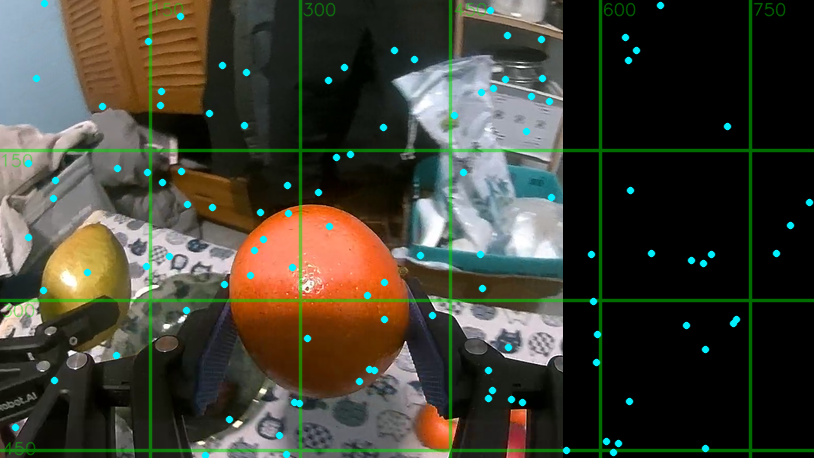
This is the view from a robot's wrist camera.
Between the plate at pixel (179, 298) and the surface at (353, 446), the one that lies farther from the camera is the plate at pixel (179, 298).
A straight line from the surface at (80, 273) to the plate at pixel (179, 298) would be 32.8 cm long.
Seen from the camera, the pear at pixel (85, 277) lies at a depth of 15.8 cm.
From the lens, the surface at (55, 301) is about 14.9 cm away.
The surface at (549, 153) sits 53.8 cm from the camera.
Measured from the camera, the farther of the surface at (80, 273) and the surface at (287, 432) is the surface at (287, 432).
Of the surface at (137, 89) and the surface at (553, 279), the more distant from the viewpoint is the surface at (137, 89).
